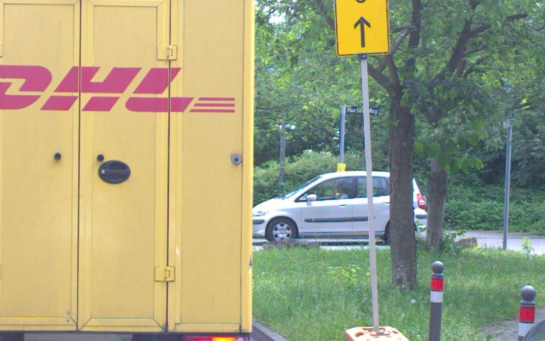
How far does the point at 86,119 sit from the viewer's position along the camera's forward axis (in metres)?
10.1

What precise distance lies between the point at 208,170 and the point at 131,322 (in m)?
0.99

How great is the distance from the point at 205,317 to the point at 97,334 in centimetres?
64

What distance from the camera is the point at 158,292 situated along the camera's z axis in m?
10.1

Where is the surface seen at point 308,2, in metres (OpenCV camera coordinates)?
(0.33, -1.55, 16.24)

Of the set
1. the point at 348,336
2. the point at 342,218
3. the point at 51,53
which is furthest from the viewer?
the point at 342,218

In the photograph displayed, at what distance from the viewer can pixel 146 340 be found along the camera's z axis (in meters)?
10.1

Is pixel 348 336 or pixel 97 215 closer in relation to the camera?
pixel 97 215

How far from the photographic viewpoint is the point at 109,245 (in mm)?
10086

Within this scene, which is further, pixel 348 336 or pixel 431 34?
pixel 431 34

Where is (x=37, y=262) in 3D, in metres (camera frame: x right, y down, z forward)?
(-1.36, 0.53, 10.06)

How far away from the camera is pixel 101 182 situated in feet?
33.1

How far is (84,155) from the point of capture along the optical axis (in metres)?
10.1

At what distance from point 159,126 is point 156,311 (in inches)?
42.2

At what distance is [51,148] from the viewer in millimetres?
10035

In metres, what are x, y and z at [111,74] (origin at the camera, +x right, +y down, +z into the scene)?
(-0.93, -0.56, 10.10)

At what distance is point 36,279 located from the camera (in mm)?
10062

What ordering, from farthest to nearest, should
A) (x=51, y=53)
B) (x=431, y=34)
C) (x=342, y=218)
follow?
(x=342, y=218), (x=431, y=34), (x=51, y=53)

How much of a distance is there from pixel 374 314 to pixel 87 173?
6.96 metres

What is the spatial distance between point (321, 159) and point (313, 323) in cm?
2882

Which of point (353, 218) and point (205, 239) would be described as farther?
point (353, 218)

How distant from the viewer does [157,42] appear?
1013 centimetres

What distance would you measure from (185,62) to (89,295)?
146 centimetres
